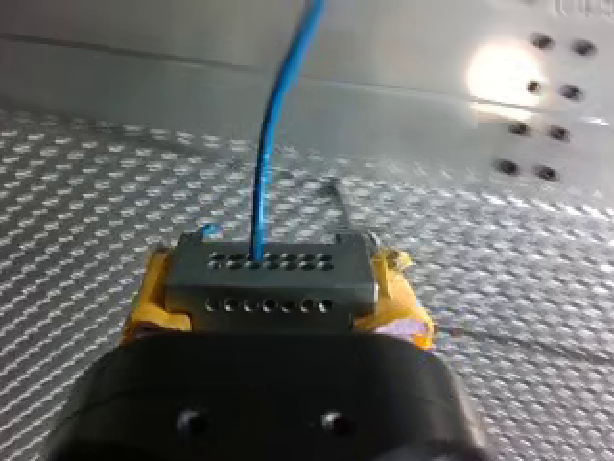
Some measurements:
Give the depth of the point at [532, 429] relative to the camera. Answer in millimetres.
Looks like 543 millimetres.
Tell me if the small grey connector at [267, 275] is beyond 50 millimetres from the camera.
Yes
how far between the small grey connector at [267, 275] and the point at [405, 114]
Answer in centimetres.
approx 33.8 centimetres
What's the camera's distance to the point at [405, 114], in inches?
Somewhere near 17.0 inches.
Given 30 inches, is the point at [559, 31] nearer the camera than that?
Yes
